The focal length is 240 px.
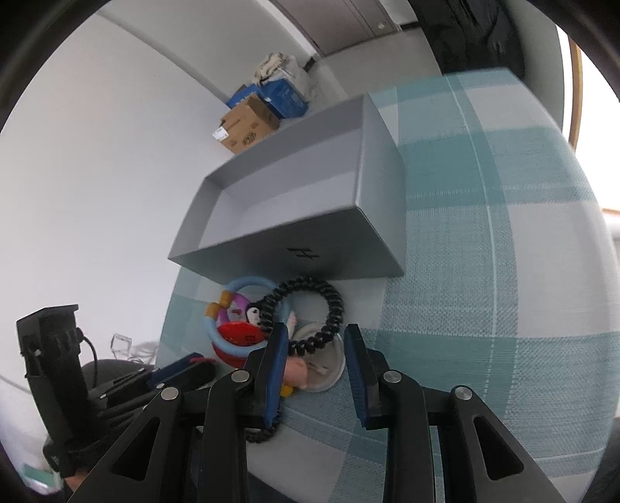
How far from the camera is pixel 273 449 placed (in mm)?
126

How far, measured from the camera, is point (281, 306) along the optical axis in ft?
0.522

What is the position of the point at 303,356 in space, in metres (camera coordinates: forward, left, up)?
(0.141, 0.008, -0.055)

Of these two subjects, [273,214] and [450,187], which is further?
[273,214]

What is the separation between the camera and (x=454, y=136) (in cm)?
14.2

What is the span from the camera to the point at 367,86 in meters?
1.025

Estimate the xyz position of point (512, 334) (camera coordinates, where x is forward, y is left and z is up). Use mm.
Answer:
(82, -94, -31)

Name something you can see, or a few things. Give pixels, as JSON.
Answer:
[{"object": "black coil hair tie", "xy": [310, 313]}, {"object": "grey box", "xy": [295, 217]}]

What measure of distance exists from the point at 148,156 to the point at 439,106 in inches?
44.31

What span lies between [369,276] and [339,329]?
3.6cm

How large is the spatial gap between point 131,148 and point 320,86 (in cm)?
131.1

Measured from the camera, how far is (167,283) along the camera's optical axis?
0.931m

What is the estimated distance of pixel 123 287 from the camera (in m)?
0.761

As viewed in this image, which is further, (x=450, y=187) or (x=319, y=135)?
(x=319, y=135)

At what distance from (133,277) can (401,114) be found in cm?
107.3

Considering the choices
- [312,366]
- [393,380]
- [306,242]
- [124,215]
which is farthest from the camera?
[124,215]

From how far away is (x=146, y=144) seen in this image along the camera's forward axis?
2.525ft

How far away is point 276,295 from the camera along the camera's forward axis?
0.513ft
